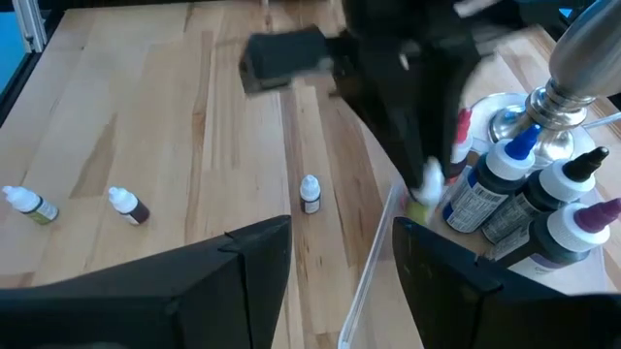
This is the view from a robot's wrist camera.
The straight-line distance between the gripper tips and the bottle @ column 425, row 189 is 92 mm.
